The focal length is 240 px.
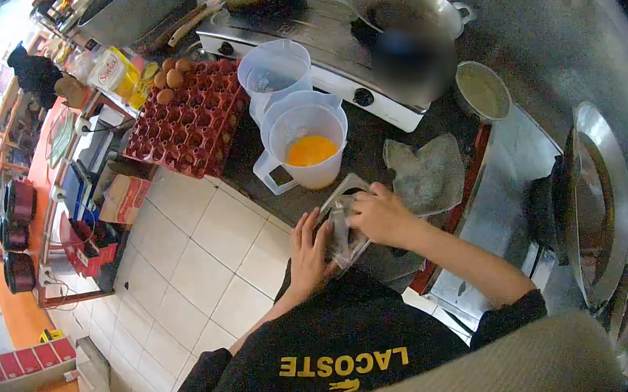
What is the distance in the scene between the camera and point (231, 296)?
1.39 m

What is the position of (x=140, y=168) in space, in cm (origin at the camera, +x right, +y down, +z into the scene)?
(-116.8, -19.4, 131.6)

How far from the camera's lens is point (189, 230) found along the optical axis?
1.49 meters

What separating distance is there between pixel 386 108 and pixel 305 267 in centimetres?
39.6

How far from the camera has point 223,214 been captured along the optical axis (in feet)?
4.91

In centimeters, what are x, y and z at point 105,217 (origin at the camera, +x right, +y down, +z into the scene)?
(-138.7, 13.1, 115.9)

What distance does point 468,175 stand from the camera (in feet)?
1.68

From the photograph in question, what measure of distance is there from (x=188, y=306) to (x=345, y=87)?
161.0 centimetres

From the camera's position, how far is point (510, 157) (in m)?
0.53

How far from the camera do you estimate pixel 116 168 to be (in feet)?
3.82

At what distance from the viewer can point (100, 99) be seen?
52.71 inches

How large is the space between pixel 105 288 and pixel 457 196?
254.0cm

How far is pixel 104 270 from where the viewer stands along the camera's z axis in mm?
1351

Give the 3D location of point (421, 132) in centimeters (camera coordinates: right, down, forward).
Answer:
(25.8, -15.3, 52.6)

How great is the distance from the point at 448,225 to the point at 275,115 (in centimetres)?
45.0

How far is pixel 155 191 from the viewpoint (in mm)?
1469

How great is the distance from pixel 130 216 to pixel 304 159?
156.2cm
